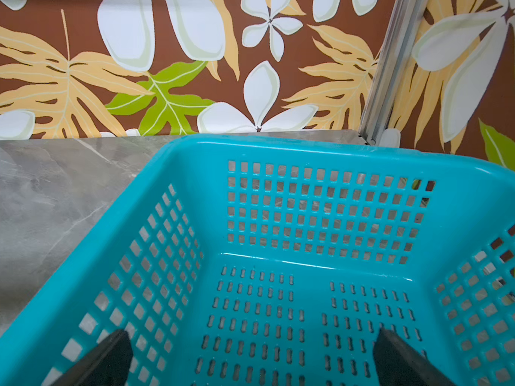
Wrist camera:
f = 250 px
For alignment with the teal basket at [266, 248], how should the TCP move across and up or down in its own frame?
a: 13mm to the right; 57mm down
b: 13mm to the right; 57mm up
a

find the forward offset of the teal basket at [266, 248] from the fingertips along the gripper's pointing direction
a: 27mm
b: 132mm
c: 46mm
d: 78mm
b

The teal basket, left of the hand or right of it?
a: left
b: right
b

